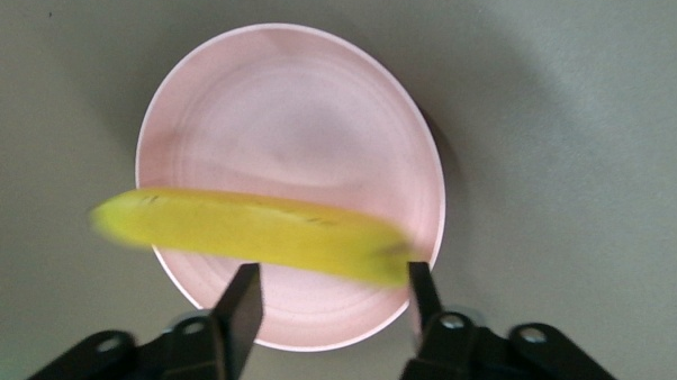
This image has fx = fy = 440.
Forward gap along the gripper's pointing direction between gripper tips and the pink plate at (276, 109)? Approximately 11.1 centimeters.
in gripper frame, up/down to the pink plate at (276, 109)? Up 5.9 centimeters.
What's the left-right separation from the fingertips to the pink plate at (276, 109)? Left 4.1 centimeters.
